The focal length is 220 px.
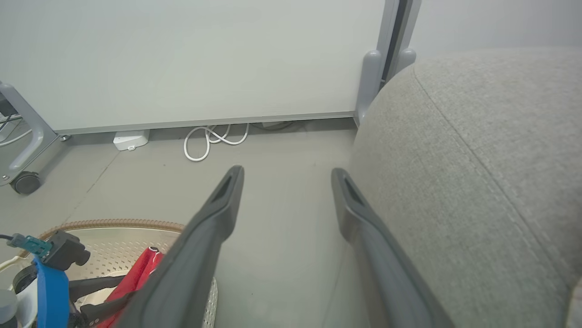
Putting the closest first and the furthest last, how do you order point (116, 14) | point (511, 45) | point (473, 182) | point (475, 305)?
point (475, 305), point (473, 182), point (116, 14), point (511, 45)

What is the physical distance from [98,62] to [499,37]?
0.94m

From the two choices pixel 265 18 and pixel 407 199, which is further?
pixel 265 18

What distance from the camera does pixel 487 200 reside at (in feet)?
0.41

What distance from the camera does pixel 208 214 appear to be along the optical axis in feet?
0.25

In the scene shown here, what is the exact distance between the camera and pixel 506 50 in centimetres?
22.3

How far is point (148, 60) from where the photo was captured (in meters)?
0.51

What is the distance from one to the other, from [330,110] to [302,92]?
0.10 meters

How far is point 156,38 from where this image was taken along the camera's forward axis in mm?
478

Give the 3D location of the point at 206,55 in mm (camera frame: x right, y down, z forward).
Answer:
(-192, -245, 508)

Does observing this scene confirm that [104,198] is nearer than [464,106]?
No

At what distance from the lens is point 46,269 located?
214 millimetres

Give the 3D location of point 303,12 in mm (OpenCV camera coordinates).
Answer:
(28, -307, 448)

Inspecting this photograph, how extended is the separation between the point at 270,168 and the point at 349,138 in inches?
10.11

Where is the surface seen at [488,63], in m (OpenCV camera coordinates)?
(0.186, -0.092, 0.198)

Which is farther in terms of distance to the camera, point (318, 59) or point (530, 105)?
point (318, 59)

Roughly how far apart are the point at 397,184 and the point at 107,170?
29.93 inches

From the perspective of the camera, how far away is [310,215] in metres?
0.50

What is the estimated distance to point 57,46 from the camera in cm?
48.0

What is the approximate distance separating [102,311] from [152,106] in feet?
1.65

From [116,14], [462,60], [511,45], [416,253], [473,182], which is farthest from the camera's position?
[511,45]

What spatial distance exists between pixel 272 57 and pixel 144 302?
21.24 inches

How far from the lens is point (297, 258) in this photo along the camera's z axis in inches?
17.04
